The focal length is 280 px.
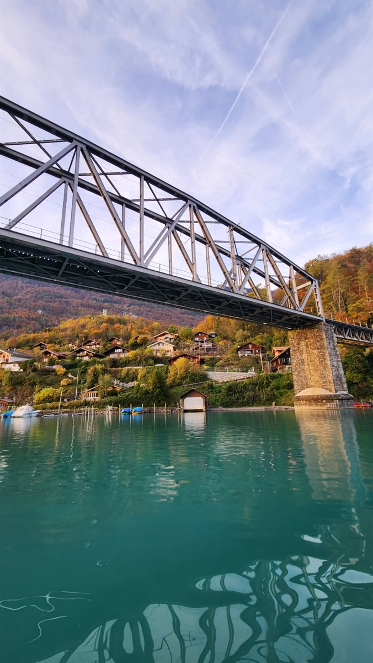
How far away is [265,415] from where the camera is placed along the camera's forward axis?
88.8 feet

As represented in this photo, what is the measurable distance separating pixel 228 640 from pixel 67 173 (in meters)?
19.9

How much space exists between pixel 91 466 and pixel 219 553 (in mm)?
5920

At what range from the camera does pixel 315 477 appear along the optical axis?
235 inches

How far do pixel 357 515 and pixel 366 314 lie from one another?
2053 inches

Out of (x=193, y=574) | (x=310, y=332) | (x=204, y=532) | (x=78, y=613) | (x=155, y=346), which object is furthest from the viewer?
(x=155, y=346)

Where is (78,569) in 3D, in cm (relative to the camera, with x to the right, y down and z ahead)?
(-112, 247, 294)

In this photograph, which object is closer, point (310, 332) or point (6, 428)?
point (6, 428)

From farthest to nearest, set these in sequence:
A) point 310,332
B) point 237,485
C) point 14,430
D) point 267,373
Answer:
point 267,373 → point 310,332 → point 14,430 → point 237,485

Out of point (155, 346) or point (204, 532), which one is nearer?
point (204, 532)

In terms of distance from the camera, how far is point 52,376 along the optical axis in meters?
56.4

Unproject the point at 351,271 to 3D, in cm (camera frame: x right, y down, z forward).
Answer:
(3588, -1304, 6178)

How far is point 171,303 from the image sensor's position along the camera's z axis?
76.2 feet

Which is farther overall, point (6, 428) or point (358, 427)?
point (6, 428)

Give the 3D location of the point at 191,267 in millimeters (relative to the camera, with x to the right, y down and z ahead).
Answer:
(346, -4705, 20938)

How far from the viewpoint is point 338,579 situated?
2551 mm

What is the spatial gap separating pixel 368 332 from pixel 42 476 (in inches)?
1693

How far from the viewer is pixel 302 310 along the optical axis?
29422mm

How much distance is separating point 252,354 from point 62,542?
56811 millimetres

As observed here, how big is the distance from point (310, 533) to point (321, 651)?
1923 mm

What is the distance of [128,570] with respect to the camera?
2893 mm

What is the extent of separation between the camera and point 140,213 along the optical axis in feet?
59.9

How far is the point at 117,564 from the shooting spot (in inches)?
119
